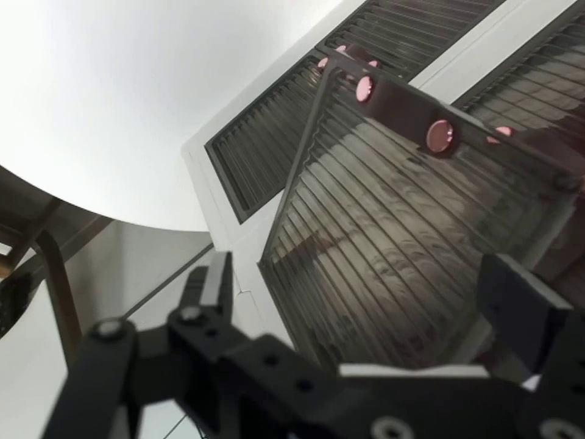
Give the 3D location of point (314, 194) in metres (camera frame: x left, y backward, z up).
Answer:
(-0.020, -0.422, 0.023)

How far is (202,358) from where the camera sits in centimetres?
10.1

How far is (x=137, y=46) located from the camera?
0.571 meters

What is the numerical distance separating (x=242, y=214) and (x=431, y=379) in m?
0.382

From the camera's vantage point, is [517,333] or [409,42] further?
[409,42]

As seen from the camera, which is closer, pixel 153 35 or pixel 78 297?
pixel 153 35

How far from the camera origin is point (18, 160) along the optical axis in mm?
598

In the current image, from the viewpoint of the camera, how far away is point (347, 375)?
0.099 metres

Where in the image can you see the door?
(381, 230)

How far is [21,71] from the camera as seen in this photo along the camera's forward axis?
0.542 meters

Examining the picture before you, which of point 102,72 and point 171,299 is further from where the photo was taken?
point 171,299

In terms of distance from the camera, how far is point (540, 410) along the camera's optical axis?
3.07 inches

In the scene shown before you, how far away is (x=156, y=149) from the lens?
65.3cm

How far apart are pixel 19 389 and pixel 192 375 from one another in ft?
3.552

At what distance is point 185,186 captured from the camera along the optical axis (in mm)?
702

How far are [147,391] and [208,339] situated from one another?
22 mm

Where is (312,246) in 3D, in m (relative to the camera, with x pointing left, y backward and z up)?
(-0.018, -0.394, -0.024)

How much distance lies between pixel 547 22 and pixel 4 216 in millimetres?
1108
